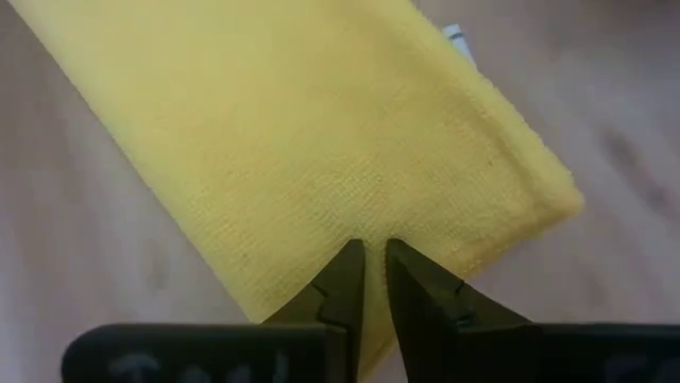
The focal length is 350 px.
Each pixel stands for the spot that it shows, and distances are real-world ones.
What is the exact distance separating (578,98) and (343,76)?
7.6 centimetres

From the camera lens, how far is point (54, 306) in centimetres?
10.2

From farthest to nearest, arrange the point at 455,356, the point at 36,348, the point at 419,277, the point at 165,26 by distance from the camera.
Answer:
the point at 165,26 > the point at 36,348 > the point at 419,277 > the point at 455,356

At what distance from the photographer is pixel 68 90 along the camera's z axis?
0.382 feet

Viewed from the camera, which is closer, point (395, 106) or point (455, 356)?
point (455, 356)

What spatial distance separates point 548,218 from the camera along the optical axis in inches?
3.96

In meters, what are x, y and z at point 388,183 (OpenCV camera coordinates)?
(0.014, -0.003, 0.106)

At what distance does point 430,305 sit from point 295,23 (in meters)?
0.099

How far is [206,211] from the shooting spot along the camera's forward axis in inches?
4.21

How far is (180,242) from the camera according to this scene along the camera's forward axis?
105 millimetres

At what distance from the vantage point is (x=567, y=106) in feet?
0.361

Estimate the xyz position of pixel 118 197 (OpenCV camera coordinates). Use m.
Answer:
(-0.070, 0.001, 0.108)

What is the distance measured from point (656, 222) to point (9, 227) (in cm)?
19.8

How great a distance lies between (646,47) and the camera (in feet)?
0.372

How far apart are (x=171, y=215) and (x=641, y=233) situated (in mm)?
142

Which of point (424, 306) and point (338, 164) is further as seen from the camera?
point (338, 164)

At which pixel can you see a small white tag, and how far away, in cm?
(455, 38), 11.5 cm

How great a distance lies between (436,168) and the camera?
4.16 inches
